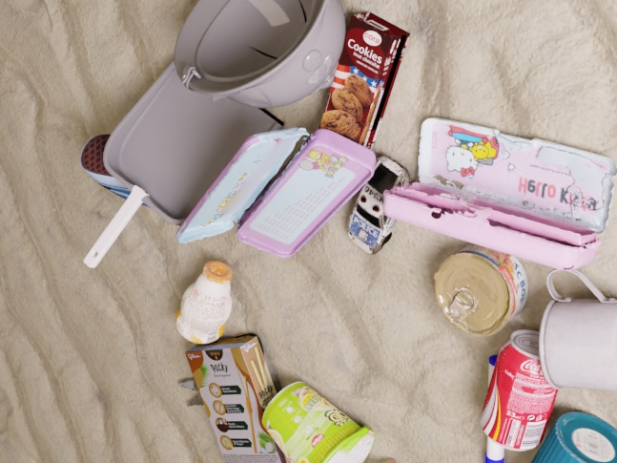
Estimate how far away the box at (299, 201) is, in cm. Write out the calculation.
Edges: (352, 140), (260, 250)
Actual span ≈ 14.9 cm
Apparent span = √((352 − 260)² + (250 − 140)²) = 143 px
Focal length ≈ 880 px
Distance from the camera = focal length × actual span / apparent span = 880 × 14.9 / 143 = 91.7 cm
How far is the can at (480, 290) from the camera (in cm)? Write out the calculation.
Edges: (433, 290), (528, 290)
Actual span ≈ 9.3 cm
Apparent span = 528 − 433 = 95 px
Distance from the camera = focal length × actual span / apparent span = 880 × 9.3 / 95 = 86.1 cm
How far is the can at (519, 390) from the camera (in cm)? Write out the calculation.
Edges: (531, 329), (511, 450)
Actual span ≈ 11.8 cm
Apparent span = √((531 − 511)² + (450 − 329)²) = 123 px
Distance from the camera = focal length × actual span / apparent span = 880 × 11.8 / 123 = 84.4 cm
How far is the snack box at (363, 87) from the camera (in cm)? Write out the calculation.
Edges: (381, 18), (345, 137)
Actual span ≈ 12.5 cm
Apparent span = √((381 − 345)² + (137 − 18)²) = 124 px
Distance from the camera = focal length × actual span / apparent span = 880 × 12.5 / 124 = 88.7 cm
